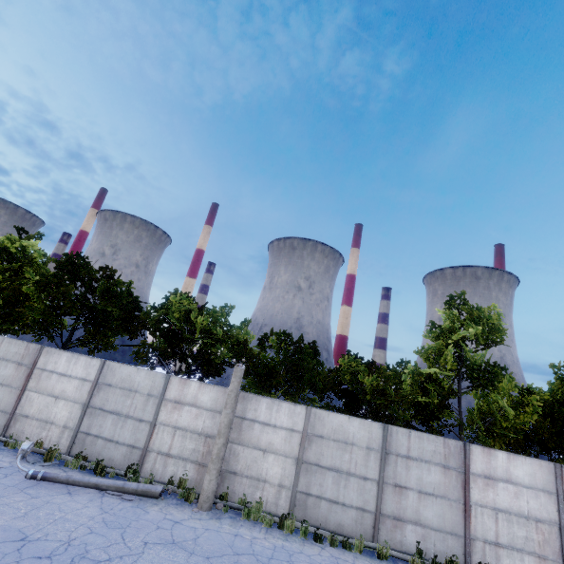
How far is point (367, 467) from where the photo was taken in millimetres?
10812

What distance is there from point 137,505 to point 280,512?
4.72m

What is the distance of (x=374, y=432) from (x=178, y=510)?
7029mm

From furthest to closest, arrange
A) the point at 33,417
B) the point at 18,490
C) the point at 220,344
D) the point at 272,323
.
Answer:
the point at 272,323, the point at 220,344, the point at 33,417, the point at 18,490

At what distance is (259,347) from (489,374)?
38.1 feet

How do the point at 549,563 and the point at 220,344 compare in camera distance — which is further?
the point at 220,344

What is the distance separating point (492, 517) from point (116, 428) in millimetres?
13914

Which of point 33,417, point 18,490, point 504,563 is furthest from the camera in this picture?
point 33,417

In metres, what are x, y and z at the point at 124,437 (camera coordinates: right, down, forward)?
(-6.14, 6.14, 12.08)

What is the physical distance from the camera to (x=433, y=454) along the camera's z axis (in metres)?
10.8

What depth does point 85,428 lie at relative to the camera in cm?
1236

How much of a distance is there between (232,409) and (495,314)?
13.0m

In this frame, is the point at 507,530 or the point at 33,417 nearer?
the point at 507,530

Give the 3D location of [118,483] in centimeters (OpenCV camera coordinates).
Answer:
(-528, 656, 996)

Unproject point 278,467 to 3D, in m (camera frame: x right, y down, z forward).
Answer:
(-0.10, 6.83, 11.12)

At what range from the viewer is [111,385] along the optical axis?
505 inches

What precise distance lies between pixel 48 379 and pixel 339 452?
12.4 metres

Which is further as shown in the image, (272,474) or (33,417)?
(33,417)

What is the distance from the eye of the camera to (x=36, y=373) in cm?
1332

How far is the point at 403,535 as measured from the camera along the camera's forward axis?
10066 millimetres

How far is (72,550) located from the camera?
6.88 meters

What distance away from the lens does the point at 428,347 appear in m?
13.2

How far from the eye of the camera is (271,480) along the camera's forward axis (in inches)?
434
